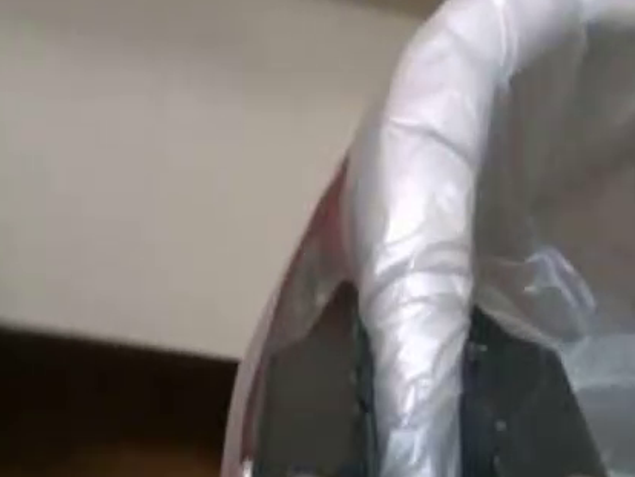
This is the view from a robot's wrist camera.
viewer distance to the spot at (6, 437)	59 cm
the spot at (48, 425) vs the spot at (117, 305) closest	The spot at (117, 305)
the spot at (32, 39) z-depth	29 cm
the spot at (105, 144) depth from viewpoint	30 cm
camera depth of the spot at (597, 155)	16 cm
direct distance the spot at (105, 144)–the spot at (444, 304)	22 cm
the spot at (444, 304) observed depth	11 cm
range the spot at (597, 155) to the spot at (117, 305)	22 cm
